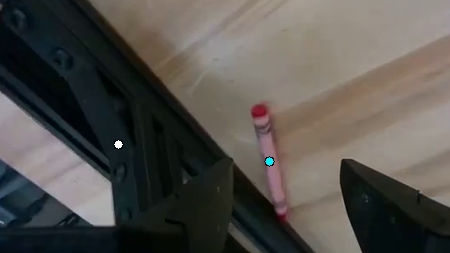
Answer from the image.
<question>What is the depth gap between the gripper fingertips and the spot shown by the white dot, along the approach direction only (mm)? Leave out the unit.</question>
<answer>14</answer>
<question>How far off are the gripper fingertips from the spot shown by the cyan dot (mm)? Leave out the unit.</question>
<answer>52</answer>
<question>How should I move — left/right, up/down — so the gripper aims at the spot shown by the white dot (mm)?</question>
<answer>left 75, up 5</answer>
